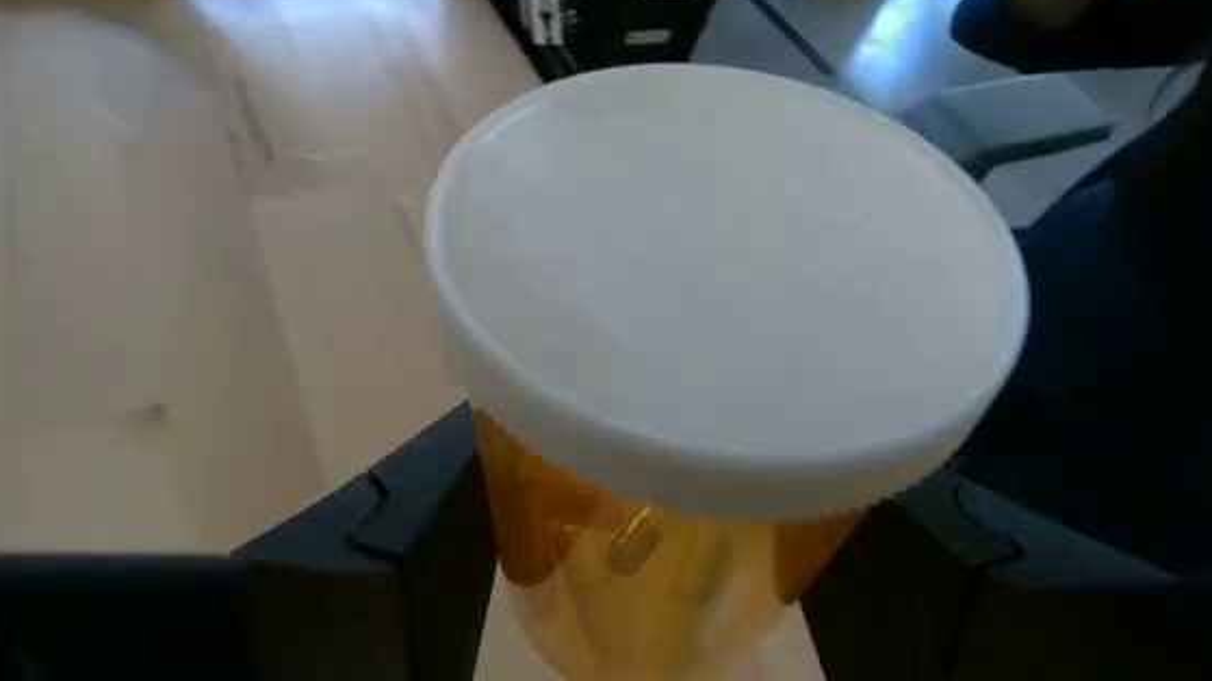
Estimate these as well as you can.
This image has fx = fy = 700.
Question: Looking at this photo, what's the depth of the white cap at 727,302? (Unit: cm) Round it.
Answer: 6 centimetres

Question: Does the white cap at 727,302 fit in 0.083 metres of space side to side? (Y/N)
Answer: Y

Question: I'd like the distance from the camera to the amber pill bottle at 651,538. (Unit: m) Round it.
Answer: 0.06 metres

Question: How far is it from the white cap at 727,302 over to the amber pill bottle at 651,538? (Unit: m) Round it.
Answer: 0.02 metres

